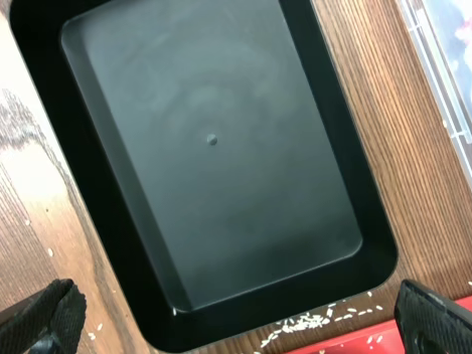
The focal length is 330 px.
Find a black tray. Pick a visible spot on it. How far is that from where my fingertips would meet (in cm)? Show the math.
Where the fingertips would meet: at (237, 297), depth ≈ 9.5 cm
Black tray: at (226, 186), depth ≈ 25.9 cm
Forward = object depth − fingertip depth = 25.9 − 9.5 = 16.4 cm
Right of the fingertips ≈ -1.0 cm
Down from the fingertips ≈ -3.0 cm
Straight-line distance = √(forward² + right² + down²) = √(16.4² + (-1.0)² + (-3.0)²) = 16.7 cm
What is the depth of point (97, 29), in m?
0.25
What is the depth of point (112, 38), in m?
0.25
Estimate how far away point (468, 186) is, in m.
0.25
